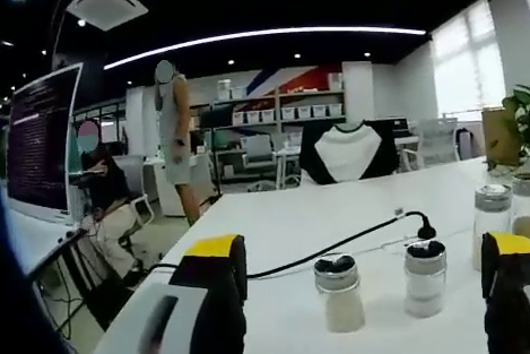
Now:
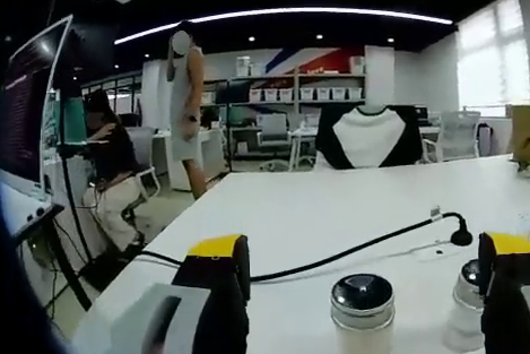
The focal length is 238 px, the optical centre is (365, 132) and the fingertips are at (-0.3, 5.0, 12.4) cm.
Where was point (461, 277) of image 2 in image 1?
[407, 254]
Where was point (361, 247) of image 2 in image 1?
[338, 244]
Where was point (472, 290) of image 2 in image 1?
[418, 261]
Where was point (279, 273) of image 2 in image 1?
[272, 270]
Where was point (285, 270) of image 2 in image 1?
[277, 267]
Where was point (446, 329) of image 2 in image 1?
[407, 300]
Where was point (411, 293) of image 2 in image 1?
[384, 279]
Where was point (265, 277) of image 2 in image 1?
[259, 275]
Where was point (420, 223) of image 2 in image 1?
[387, 221]
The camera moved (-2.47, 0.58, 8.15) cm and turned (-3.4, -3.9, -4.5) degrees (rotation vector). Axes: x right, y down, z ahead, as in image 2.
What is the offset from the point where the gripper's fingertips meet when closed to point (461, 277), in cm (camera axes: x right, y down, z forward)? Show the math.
Same point in image 1: (407, 254)
Lens distortion: too large to triangulate
Depth by eye ≈ 14.6 cm
Right of the camera ≈ 7.4 cm
Down from the camera ≈ 11.1 cm
Offset = (right, down, depth) − fingertips = (7.4, 11.1, 14.6) − (-0.3, 5.0, 12.4) = (7.7, 6.1, 2.2) cm
If I closed now, would that point be between the fingertips? no
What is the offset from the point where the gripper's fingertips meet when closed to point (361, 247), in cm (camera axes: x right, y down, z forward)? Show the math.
Same point in image 1: (338, 244)
Lens distortion: too large to triangulate
Depth by eye ≈ 29.3 cm
Right of the camera ≈ -0.6 cm
Down from the camera ≈ 15.3 cm
Offset = (right, down, depth) − fingertips = (-0.6, 15.3, 29.3) − (-0.3, 5.0, 12.4) = (-0.3, 10.3, 16.9) cm
If I closed now, would that point be between the fingertips? no
